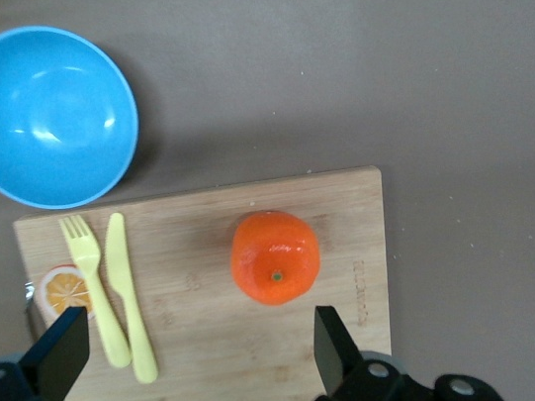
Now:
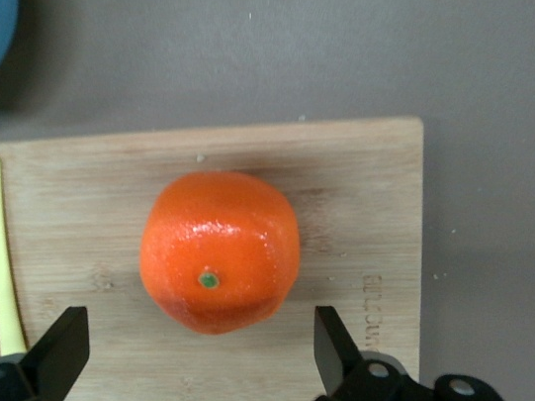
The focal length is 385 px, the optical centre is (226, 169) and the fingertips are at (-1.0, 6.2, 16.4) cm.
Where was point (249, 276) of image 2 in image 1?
[297, 272]
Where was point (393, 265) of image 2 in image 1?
[369, 254]
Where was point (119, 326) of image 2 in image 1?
[205, 310]
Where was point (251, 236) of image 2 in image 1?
[297, 250]
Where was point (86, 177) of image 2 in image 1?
[180, 221]
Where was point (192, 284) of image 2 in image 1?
[267, 279]
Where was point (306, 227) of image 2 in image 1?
[318, 237]
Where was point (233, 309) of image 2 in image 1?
[290, 290]
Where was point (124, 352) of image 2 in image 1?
[208, 326]
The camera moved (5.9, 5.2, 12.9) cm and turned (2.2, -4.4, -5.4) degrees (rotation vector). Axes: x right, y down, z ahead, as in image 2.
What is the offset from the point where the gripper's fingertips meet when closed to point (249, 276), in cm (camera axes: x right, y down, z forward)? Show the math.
In image 1: (297, 272)
Lens distortion: small
With the camera's turn undone = (297, 272) rotated by (-2.2, 4.4, 5.4) degrees = (318, 298)
Disparity in x = 318 - 249 = 69 px
Pixels from centre = 318 - 226 = 92 px
Depth = (focal length * move right - pixels from centre * move ahead) / disparity = (385 * 5.9 - 92 * 12.9) / 69 = (2271.5 - 1186.8) / 69 = 1084.7 / 69 = 15.7 cm
Right of the camera = (x - centre x) * depth / focal length = (249 - 226) * 15.7 / 385 = 0.9 cm
Down from the camera = (y - centre y) * depth / focal length = (276 - 169) * 15.7 / 385 = 4.4 cm
From the fingertips = (right, down, depth) - fingertips = (0.9, 4.4, 15.7) - (-1.0, 6.2, 16.4) = (1.9, -1.8, -0.7) cm
Between the fingers? no
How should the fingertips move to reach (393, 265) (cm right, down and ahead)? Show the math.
In image 1: (369, 254)
Lens distortion: small
With the camera's turn undone = (369, 254) rotated by (-2.2, 4.4, 5.4) degrees = (395, 288)
Disparity in y = 288 - 265 = 23 px
Pixels from centre = 288 - 169 = 119 px
Depth = (focal length * move down - pixels from centre * move ahead) / disparity = (385 * 5.2 - 119 * 12.9) / 23 = (2002 - 1535.1) / 23 = 466.9 / 23 = 20.3 cm
Right of the camera = (x - centre x) * depth / focal length = (393 - 226) * 20.3 / 385 = 8.8 cm
Down from the camera = (y - centre y) * depth / focal length = (265 - 169) * 20.3 / 385 = 5.1 cm
From the fingertips = (right, down, depth) - fingertips = (8.8, 5.1, 20.3) - (-1.0, 6.2, 16.4) = (9.8, -1.1, 3.9) cm
Between the fingers? no
